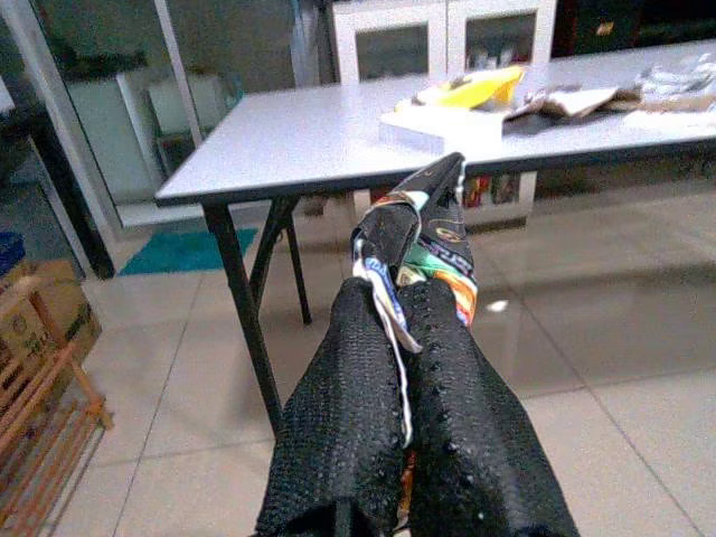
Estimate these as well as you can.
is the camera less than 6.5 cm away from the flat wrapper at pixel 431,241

no

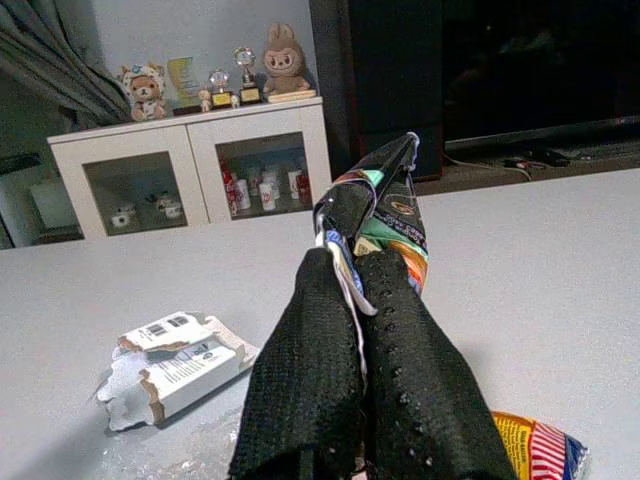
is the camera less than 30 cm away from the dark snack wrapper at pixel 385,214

yes

